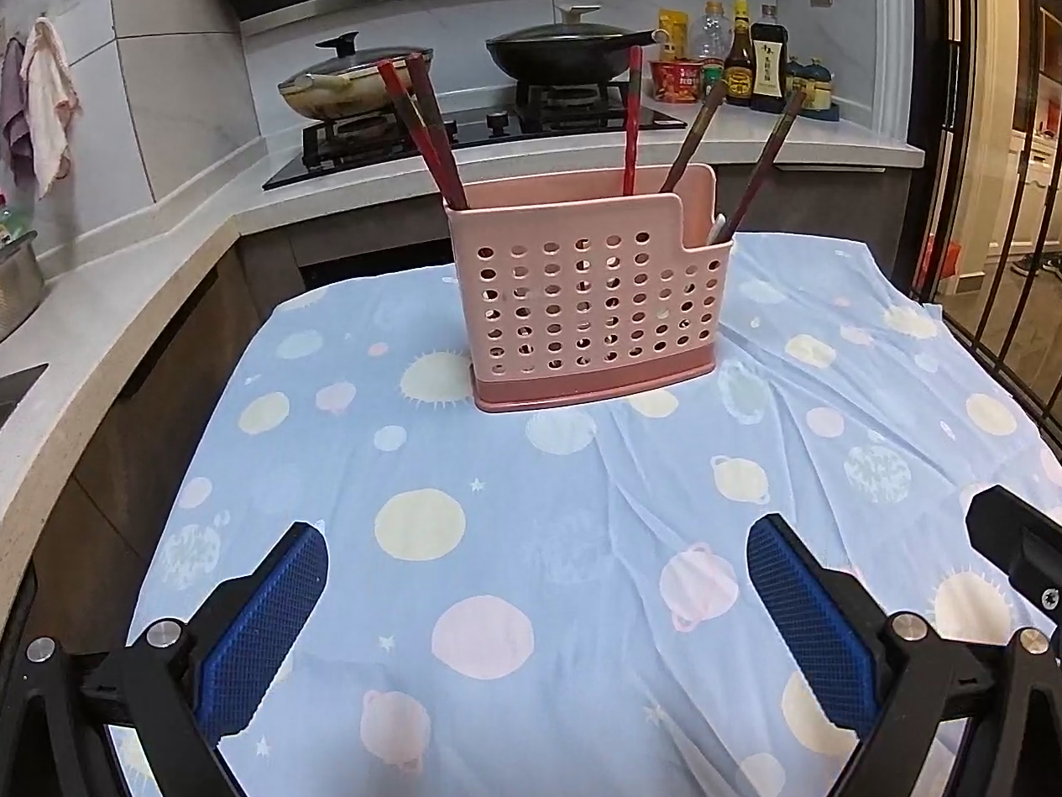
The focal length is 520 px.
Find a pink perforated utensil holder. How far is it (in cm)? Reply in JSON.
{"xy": [589, 288], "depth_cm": 31.5}
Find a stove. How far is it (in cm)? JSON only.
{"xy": [542, 110], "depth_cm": 95.8}
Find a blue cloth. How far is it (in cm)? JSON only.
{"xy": [538, 683], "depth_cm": 20.6}
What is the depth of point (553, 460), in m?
0.319
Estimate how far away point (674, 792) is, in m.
0.156
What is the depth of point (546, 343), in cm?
33.6
